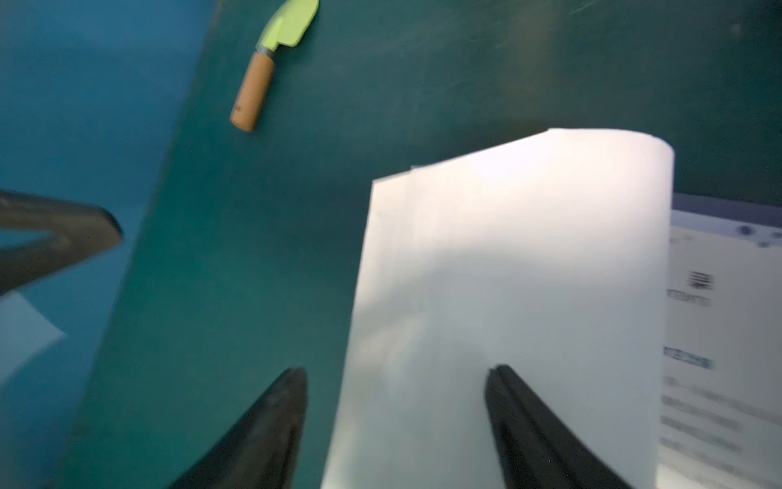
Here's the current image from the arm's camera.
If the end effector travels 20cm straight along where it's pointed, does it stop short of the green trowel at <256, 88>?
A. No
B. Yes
B
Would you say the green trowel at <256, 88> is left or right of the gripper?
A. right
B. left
B
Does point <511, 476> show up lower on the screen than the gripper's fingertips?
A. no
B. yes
B
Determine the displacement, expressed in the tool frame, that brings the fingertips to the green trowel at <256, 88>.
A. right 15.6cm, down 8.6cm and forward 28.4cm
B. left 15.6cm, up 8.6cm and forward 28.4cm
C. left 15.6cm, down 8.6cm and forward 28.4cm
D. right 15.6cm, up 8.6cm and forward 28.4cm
B
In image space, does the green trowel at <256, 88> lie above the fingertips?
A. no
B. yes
B
